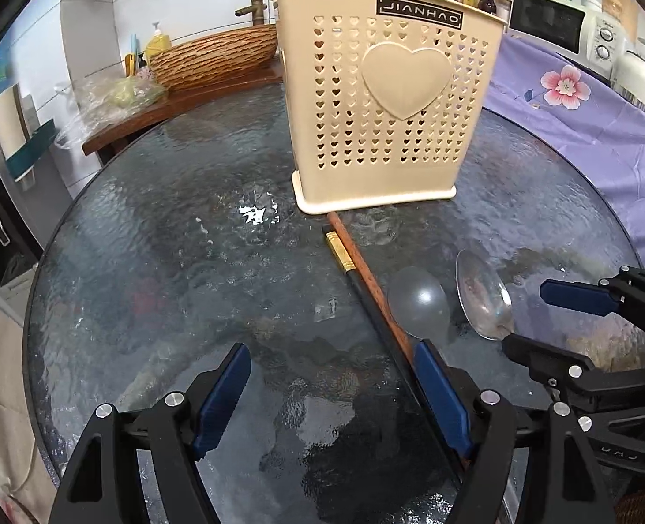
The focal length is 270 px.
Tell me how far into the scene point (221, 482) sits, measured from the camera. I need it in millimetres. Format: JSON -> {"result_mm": 88}
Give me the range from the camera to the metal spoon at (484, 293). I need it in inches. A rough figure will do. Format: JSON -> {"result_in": 5}
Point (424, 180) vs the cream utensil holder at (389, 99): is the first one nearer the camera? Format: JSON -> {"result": false}
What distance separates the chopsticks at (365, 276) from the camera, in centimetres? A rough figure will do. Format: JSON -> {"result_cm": 15}
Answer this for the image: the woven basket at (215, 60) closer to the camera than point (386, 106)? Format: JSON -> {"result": false}
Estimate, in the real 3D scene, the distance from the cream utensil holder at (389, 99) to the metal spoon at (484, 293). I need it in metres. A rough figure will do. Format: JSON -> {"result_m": 0.12}
